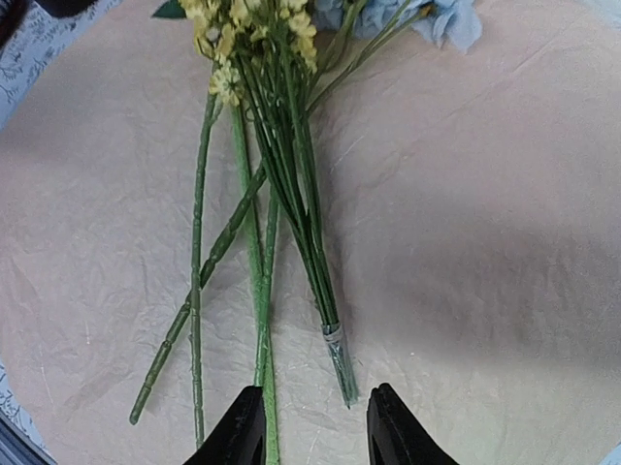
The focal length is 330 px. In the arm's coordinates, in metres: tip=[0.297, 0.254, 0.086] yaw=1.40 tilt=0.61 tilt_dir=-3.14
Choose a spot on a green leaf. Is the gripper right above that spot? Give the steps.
Green leaf: at (167, 14)
Where the gripper would land: (332, 352)
Error right in the image ≈ -0.094 m
Error up in the image ≈ 0.204 m
Image right, in the arm's axes = (cos(yaw), sin(yaw)) = (cos(1.40), sin(1.40)) = (0.170, 0.985)
Image up, in the arm's axes = (-sin(yaw), cos(yaw)) = (-0.985, 0.170)
Move = error right · image right + error up · image up = -0.094 · (0.170, 0.985) + 0.204 · (-0.985, 0.170) = (-0.217, -0.058) m
Goal = tip + move = (0.297, 0.254) + (-0.217, -0.058) = (0.080, 0.196) m
Distance to move = √((-0.217)² + (-0.058)²) = 0.225 m
Lined up (within 0.02 m)? 0.225 ≥ 0.02, so no
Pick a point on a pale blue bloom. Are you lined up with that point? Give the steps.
Pale blue bloom: at (456, 21)
Where the gripper would land: (332, 352)
Error right in the image ≈ 0.085 m
Error up in the image ≈ 0.185 m
Image right, in the arm's axes = (cos(yaw), sin(yaw)) = (cos(1.40), sin(1.40)) = (0.170, 0.985)
Image up, in the arm's axes = (-sin(yaw), cos(yaw)) = (-0.985, 0.170)
Move = error right · image right + error up · image up = 0.085 · (0.170, 0.985) + 0.185 · (-0.985, 0.170) = (-0.168, 0.115) m
Goal = tip + move = (0.297, 0.254) + (-0.168, 0.115) = (0.129, 0.369) m
Distance to move = √((-0.168)² + 0.115²) = 0.204 m
Lined up (within 0.02 m)? 0.204 ≥ 0.02, so no
